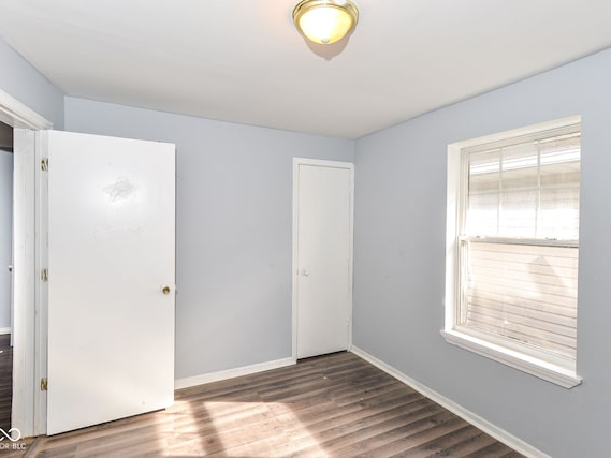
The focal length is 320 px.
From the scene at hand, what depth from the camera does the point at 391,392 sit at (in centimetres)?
287

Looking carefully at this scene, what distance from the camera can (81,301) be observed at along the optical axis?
2.36 metres

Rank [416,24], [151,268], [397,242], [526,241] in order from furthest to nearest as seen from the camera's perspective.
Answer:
[397,242] → [151,268] → [526,241] → [416,24]

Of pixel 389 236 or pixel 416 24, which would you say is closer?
pixel 416 24

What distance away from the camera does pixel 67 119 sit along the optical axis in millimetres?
2660

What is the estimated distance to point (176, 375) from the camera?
2984 mm

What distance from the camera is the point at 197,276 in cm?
306

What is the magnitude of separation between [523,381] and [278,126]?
2.91m

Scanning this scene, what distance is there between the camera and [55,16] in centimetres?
158

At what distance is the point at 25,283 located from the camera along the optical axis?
7.44ft

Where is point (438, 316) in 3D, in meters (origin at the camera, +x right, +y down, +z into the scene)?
(1.12, 0.74, 2.68)

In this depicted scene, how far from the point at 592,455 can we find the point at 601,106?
75.8 inches

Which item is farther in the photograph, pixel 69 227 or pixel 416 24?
pixel 69 227

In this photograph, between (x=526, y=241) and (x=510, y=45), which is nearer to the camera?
(x=510, y=45)

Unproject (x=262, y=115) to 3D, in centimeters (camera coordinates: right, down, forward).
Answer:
(-38, -103, 295)

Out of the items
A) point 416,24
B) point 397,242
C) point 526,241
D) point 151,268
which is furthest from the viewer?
point 397,242

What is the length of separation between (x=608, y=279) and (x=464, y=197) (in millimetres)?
1128

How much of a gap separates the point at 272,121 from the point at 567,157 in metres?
2.35

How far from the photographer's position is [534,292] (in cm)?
211

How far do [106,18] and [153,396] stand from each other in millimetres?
2521

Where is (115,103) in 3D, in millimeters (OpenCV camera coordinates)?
(-1575, -1044, 2775)

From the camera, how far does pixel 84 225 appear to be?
2.37 meters

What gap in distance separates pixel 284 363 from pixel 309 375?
1.17 ft
